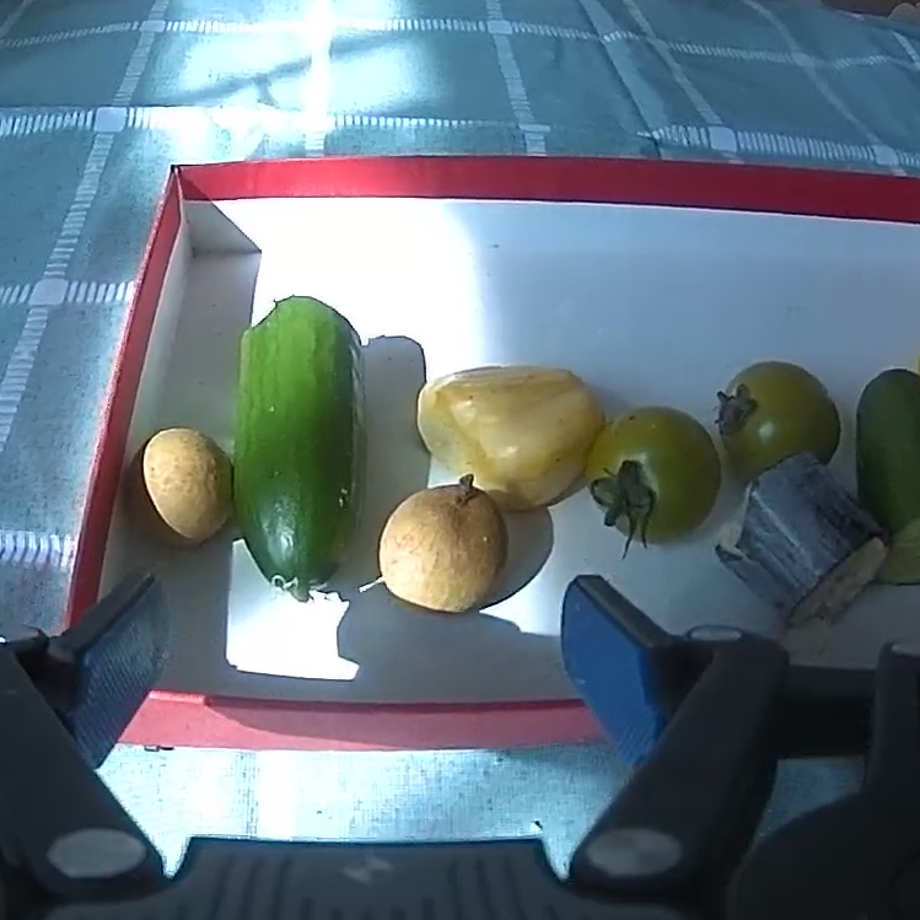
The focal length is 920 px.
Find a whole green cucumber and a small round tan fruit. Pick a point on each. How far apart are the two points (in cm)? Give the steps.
Whole green cucumber: at (299, 441), depth ≈ 21.2 cm
Small round tan fruit: at (186, 482), depth ≈ 21.2 cm
Offset in the image plane ≈ 2.9 cm
Depth offset = 21.2 − 21.2 = 0.0 cm
Total distance = √(offset in the image plane² + depth offset²) = √(2.9² + 0.0²) = 2.9 cm
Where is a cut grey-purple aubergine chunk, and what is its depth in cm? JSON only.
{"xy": [807, 548], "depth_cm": 19.0}
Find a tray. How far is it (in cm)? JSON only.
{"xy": [518, 176], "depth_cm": 30.1}
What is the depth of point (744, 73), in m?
0.435
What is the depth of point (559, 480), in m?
0.223
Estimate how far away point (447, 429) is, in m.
0.230
